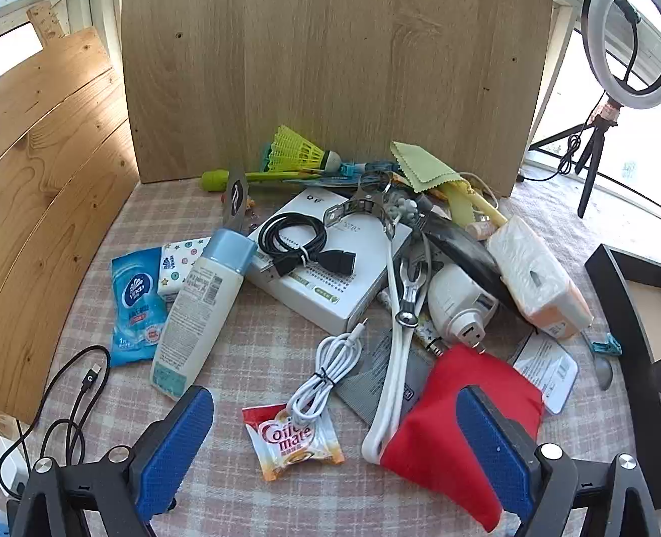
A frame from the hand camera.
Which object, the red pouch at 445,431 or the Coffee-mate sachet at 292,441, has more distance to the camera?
The Coffee-mate sachet.
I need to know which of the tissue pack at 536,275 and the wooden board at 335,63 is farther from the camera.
The wooden board.
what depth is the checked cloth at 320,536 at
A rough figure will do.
15 centimetres.
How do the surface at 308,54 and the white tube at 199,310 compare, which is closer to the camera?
The white tube at 199,310.
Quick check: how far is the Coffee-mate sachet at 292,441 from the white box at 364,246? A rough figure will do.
17 centimetres.
